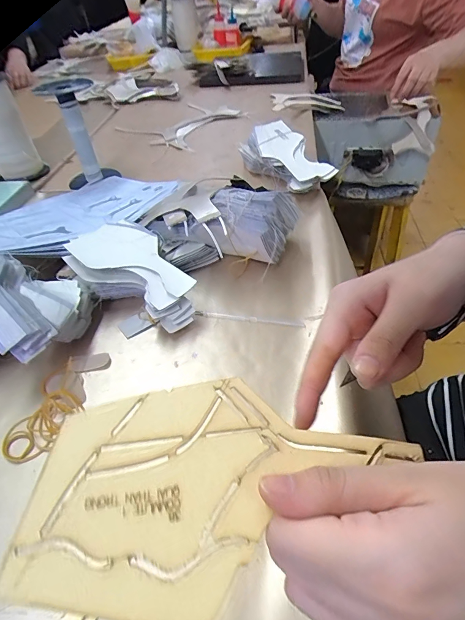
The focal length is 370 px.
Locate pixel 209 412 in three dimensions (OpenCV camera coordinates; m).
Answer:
(-0.010, 0.046, 0.164)

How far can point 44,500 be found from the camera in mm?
137

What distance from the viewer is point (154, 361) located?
15.01 inches

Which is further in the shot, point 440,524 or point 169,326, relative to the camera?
point 169,326

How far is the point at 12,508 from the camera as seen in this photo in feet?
0.961

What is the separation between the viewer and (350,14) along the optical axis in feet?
3.606

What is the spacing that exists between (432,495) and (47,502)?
140mm

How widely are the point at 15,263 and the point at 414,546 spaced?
1.393ft

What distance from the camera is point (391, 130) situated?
0.851 m

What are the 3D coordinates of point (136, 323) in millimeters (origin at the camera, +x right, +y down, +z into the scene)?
(-110, 16, 419)

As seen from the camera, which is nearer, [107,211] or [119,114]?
[107,211]

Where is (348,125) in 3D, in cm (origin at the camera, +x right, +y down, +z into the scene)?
(28.2, -44.7, 88.8)

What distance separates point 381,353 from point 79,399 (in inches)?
11.31

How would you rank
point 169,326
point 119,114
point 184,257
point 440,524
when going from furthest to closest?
point 119,114
point 184,257
point 169,326
point 440,524

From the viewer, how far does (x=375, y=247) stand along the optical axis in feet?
4.043

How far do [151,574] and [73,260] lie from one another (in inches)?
15.44

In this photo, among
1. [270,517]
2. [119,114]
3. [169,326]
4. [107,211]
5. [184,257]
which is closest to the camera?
[270,517]

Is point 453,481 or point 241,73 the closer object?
point 453,481

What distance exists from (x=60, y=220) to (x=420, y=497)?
54.4cm

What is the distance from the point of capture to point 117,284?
423mm

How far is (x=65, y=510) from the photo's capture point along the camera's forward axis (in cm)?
13.6

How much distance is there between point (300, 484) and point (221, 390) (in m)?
0.054

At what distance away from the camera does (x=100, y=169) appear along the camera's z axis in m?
0.690
